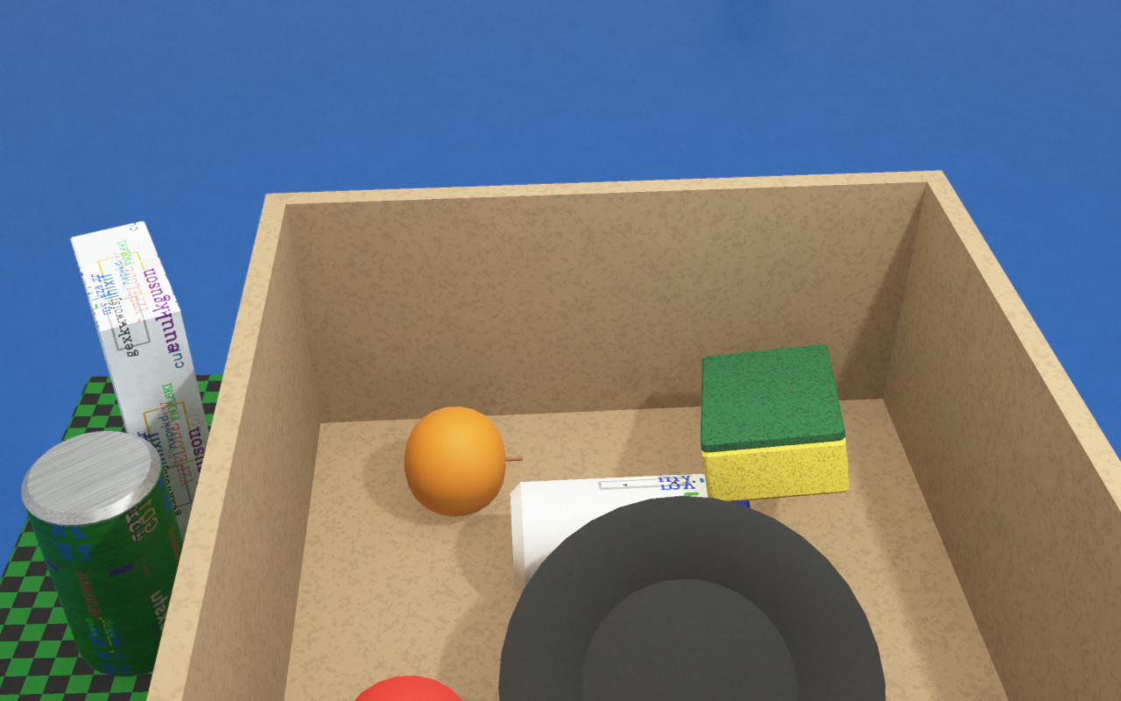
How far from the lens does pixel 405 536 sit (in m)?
0.735

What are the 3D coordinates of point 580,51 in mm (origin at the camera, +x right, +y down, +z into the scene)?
(43, -659, 2737)

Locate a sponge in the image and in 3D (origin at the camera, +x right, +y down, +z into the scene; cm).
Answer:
(772, 425), at (11.1, 3.9, 65.4)

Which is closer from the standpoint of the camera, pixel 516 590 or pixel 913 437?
pixel 516 590

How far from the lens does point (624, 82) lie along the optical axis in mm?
2613

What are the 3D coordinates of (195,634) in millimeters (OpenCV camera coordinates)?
(-138, 107, 468)

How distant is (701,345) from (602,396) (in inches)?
2.92

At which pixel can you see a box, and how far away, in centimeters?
(146, 353), 61.6 centimeters

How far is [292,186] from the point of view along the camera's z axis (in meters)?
2.279

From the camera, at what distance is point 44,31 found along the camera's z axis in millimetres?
2826

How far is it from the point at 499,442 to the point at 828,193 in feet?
0.797

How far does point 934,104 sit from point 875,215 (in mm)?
1925

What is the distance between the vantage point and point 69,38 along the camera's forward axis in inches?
110.05

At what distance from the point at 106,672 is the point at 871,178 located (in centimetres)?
51.0

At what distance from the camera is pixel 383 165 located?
2.340 metres

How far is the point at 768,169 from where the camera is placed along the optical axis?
2.325 m

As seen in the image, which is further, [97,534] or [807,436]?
[807,436]

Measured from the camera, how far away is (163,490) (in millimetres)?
617

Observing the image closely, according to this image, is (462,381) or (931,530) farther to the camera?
(462,381)
